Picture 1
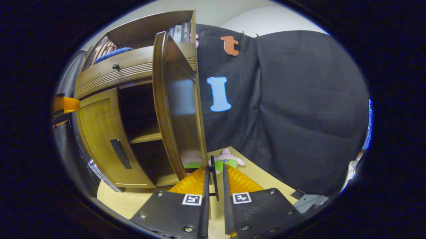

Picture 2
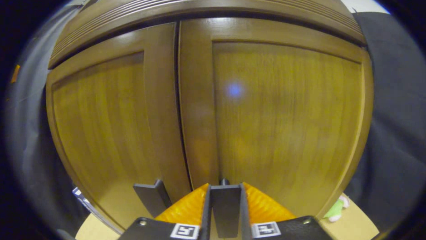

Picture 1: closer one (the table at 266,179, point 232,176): Point 232,176.
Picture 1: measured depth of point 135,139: 30.7 cm.
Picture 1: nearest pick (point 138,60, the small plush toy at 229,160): Point 138,60.
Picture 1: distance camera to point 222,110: 82.5 cm.
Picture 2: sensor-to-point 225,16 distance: 12.0 cm.
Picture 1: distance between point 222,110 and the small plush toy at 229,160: 43.6 cm.
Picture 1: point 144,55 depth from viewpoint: 22.9 cm.
